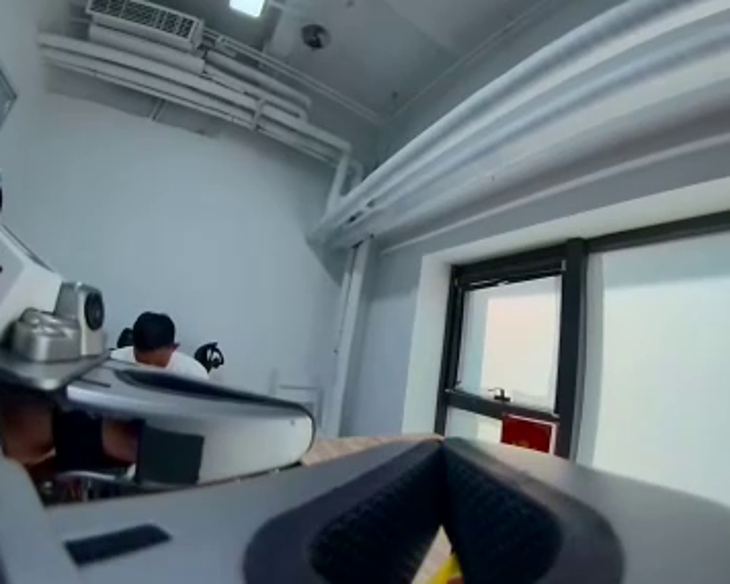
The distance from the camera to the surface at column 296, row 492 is 68 mm.
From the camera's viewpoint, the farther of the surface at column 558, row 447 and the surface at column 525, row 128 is the surface at column 558, row 447.
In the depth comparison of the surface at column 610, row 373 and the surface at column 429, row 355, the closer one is the surface at column 610, row 373.
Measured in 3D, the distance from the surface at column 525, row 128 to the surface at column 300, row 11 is 1921 mm.
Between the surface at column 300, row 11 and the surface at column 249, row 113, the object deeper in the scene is the surface at column 249, row 113.
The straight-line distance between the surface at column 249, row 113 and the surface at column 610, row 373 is 2946 mm.
